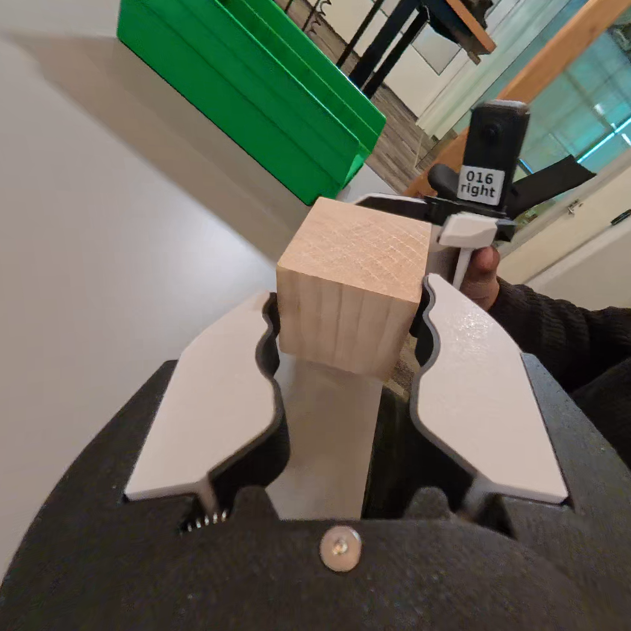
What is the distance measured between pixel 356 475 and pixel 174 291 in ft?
0.597

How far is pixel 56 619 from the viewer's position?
0.050 metres

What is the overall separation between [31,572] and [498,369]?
0.309ft

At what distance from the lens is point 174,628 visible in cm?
4.5

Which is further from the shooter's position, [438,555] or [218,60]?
[218,60]

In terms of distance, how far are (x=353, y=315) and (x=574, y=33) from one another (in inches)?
119.58

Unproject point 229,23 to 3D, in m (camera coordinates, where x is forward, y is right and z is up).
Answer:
(0.336, -0.079, 0.276)

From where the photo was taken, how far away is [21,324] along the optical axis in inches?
7.29

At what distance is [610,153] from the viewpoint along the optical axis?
14.026 feet

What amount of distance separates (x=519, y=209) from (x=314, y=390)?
199.8cm

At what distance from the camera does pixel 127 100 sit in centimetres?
33.9

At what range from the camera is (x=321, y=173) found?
0.395 metres

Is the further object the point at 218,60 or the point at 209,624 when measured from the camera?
the point at 218,60

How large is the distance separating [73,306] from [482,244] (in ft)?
0.807

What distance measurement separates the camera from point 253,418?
7.6 centimetres

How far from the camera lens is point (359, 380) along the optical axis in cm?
30.4

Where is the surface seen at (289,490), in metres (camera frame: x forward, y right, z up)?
(0.212, -0.014, -0.107)

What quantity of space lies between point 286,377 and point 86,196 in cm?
18.5

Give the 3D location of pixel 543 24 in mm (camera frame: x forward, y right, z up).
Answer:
(4550, 3247, 4089)

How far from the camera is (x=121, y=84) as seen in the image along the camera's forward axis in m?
0.347
